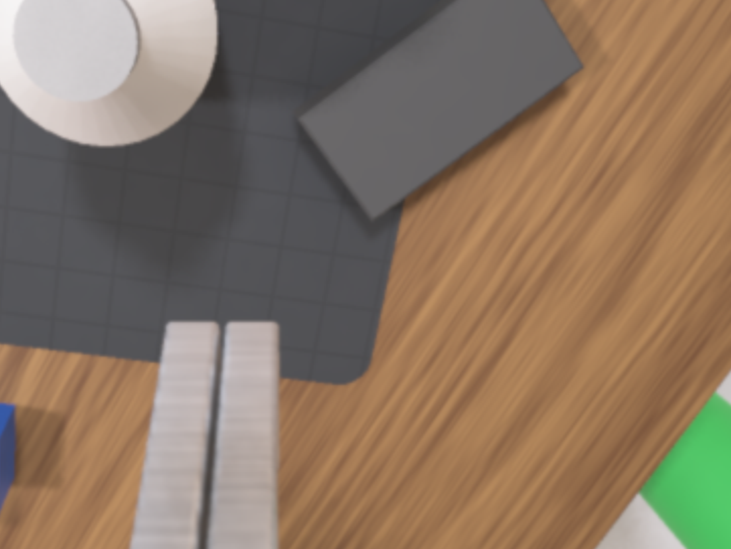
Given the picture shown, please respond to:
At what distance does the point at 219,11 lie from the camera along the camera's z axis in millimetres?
392

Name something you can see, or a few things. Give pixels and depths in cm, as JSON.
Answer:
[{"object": "block", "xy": [440, 86], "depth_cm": 38.7}, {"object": "bottle", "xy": [98, 25], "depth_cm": 22.0}]

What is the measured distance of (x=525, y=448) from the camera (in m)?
0.481

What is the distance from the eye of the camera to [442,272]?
0.445 metres

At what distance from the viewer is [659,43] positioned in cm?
42.8

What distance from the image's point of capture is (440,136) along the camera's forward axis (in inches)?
15.48
